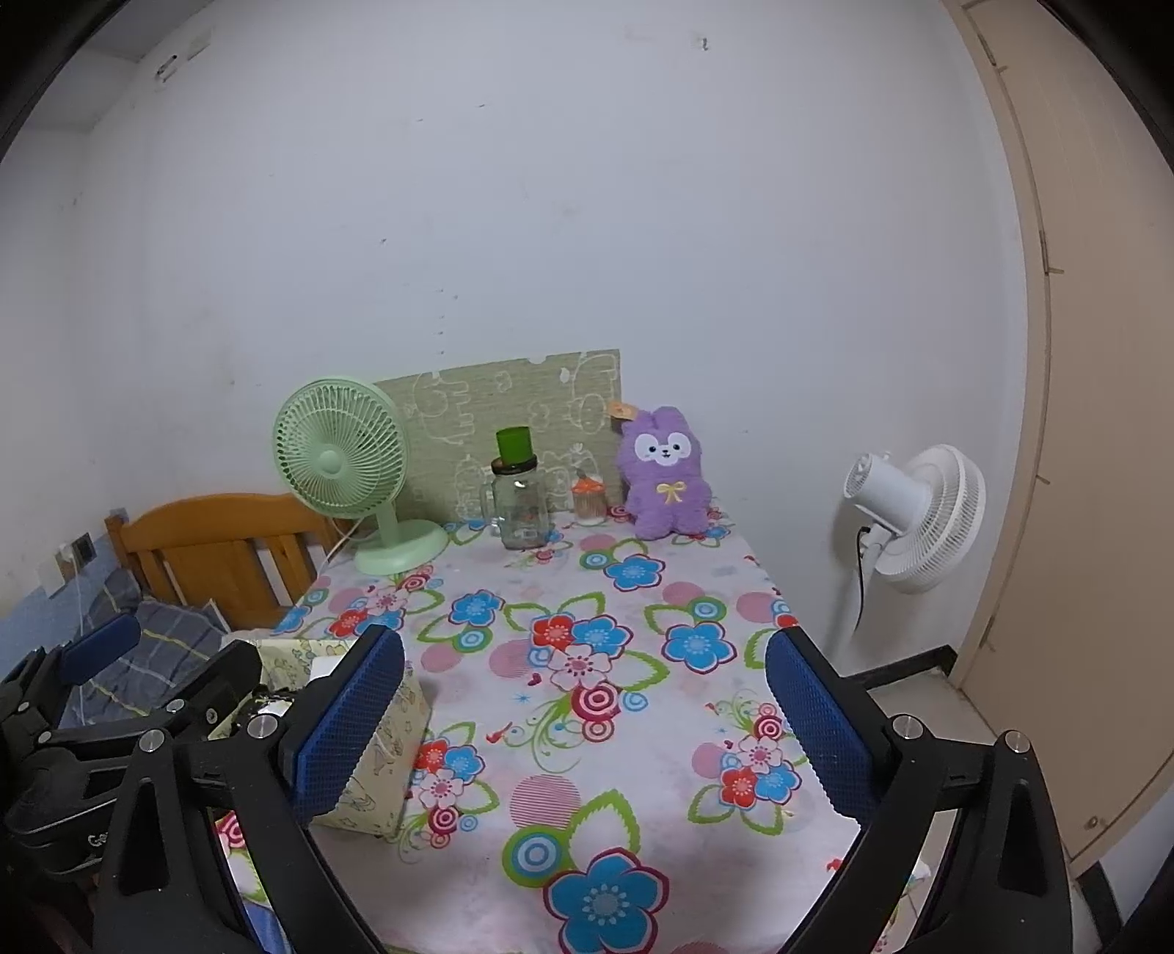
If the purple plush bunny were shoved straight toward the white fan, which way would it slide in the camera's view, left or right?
Right.

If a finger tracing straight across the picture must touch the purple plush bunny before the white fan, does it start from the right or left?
Left.

